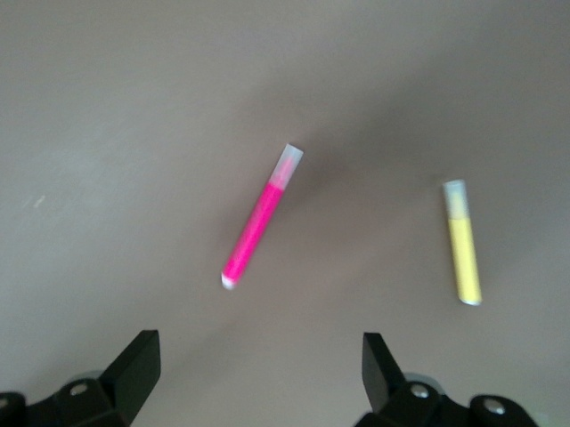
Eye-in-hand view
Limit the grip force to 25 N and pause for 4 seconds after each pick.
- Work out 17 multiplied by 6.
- 17 multiplied by 6 is 102.
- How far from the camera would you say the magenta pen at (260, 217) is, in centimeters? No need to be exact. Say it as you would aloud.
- Thirty-one centimetres
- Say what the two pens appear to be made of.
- The two pens appear to be made of plastic.
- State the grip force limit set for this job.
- 25 N
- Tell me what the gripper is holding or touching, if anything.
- nothing
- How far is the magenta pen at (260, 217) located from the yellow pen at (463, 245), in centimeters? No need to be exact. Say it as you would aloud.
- Twenty centimetres
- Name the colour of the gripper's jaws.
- black
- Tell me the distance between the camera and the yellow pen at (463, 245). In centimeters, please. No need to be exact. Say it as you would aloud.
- Thirty-four centimetres
